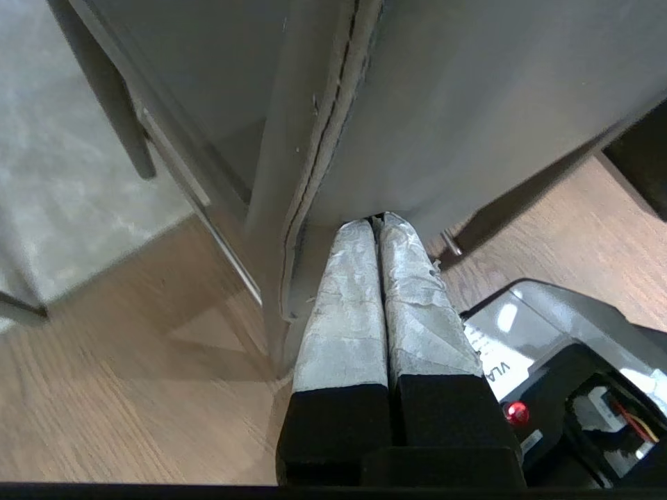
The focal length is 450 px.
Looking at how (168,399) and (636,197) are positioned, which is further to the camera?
(636,197)

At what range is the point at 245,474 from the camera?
674mm

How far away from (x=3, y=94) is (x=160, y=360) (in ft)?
1.855

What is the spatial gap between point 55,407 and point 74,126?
482 mm

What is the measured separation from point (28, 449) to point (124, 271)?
0.283 metres

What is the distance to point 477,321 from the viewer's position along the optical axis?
0.617 meters

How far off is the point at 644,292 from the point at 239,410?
2.703 feet

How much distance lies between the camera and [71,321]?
27.30 inches

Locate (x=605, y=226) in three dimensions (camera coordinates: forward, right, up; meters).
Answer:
(0.932, 0.567, 0.050)

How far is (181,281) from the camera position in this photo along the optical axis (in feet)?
2.445

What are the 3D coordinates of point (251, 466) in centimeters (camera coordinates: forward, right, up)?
(67.7, -12.3, -32.8)

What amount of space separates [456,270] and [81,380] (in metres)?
0.648

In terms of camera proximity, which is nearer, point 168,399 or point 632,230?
point 168,399

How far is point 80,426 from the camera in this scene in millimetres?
649

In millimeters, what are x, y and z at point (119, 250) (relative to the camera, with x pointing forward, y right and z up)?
(744, -352, -1)

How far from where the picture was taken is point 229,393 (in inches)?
27.63

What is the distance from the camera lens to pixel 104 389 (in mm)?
670

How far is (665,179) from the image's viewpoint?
863 mm

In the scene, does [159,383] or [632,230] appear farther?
[632,230]

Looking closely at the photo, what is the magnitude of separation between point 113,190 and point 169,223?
114 mm

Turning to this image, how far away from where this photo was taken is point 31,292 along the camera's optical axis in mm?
699
